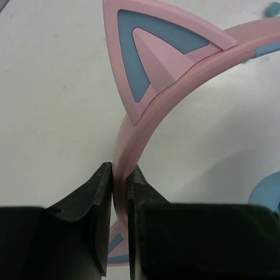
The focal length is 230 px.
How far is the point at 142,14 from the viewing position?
89mm

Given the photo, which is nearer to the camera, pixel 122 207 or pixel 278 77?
pixel 122 207

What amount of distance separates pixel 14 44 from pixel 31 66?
4.8 centimetres

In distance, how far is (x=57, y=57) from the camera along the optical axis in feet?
1.159

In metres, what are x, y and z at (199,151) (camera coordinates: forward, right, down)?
(0.335, 0.086, 0.016)

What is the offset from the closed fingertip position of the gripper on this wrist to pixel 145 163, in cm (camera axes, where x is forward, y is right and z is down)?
(20.3, 2.2, 1.9)

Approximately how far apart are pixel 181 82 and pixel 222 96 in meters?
0.245

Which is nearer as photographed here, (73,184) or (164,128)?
(164,128)

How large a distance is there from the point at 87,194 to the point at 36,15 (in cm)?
36.7

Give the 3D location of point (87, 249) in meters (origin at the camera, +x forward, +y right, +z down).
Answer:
(0.065, -0.015, 0.032)

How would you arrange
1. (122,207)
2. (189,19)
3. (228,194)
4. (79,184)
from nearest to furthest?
(189,19) < (122,207) < (228,194) < (79,184)

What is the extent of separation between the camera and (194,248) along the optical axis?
0.031 metres

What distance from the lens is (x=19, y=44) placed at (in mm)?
362

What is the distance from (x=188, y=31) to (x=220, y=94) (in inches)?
9.71

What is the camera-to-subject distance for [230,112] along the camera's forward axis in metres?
0.321

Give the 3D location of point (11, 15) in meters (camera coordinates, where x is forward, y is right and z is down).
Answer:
(0.359, -0.210, -0.203)

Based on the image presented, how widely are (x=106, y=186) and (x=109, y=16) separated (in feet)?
0.241

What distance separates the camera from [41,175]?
0.390 meters

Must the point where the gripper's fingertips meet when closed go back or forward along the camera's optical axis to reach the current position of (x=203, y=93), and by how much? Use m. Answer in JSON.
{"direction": "forward", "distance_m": 0.174}

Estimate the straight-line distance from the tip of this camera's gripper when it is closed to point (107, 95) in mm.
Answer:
218

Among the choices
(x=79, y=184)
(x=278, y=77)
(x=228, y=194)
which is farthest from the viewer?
(x=79, y=184)

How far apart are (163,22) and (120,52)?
2.0 centimetres

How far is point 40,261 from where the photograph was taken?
0.040 m

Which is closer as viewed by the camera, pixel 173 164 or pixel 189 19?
pixel 189 19

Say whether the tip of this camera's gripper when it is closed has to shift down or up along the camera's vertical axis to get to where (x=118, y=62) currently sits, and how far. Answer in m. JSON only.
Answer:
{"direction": "up", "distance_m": 0.050}

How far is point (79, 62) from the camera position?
34.8cm

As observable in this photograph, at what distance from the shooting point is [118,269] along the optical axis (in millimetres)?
392
